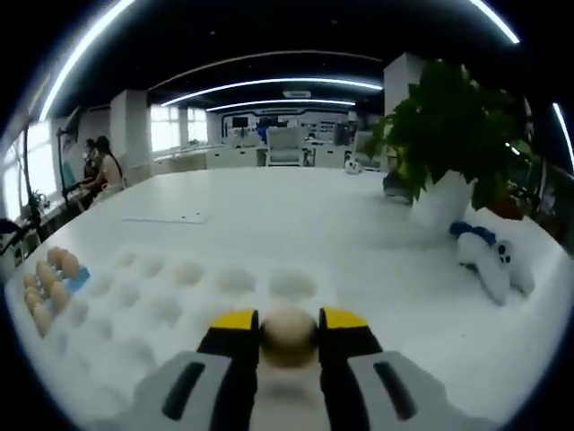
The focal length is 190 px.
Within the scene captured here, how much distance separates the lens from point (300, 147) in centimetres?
225.4

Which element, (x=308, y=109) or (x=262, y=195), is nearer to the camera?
(x=262, y=195)

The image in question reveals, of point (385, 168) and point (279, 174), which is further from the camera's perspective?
point (385, 168)

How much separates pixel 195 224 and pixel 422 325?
0.381m

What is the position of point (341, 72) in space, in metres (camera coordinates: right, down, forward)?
(1.235, -3.578, 3.308)

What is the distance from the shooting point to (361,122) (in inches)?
203.52

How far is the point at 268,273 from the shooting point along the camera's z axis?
0.567ft

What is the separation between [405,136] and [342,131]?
2.951m

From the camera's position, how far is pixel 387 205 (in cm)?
41.1

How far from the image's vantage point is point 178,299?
0.133 m

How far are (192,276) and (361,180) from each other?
62.0cm

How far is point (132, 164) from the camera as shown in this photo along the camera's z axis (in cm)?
283.6

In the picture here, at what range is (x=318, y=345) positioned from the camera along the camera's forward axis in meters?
0.086

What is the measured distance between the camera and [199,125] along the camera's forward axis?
539.7 cm

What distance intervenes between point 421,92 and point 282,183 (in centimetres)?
45.6

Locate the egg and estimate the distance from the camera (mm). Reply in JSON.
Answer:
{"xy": [288, 336], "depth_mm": 88}

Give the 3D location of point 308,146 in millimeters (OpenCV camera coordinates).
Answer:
(246, -998, 2343)

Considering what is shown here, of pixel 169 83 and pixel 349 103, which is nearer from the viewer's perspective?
pixel 169 83
